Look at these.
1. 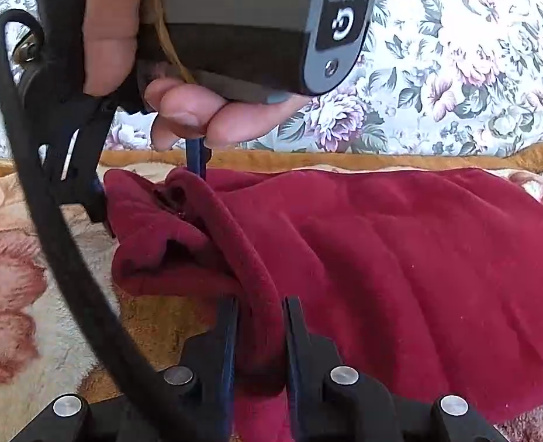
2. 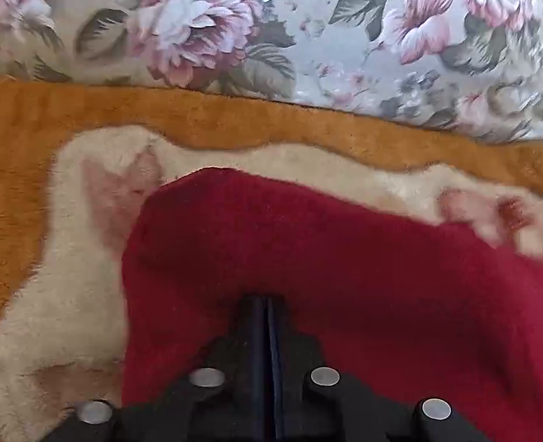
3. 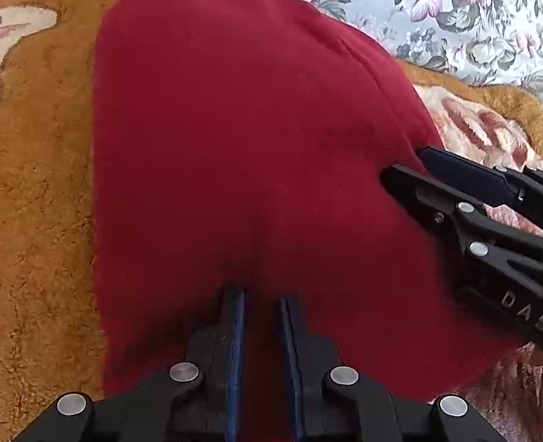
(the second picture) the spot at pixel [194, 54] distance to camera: 21.2 centimeters
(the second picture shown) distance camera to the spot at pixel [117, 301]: 13.2 centimeters
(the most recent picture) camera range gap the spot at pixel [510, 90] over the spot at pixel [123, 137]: 27.8 centimeters
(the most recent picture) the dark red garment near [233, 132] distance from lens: 13.0 centimeters
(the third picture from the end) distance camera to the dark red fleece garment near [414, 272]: 21.2 centimeters
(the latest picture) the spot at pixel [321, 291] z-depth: 12.5 centimeters
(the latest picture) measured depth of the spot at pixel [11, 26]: 19.0 centimeters
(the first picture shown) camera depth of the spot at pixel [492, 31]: 43.2 centimeters
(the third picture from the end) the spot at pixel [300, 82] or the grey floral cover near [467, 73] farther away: The grey floral cover near [467, 73]
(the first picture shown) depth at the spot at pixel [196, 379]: 7.5 centimeters
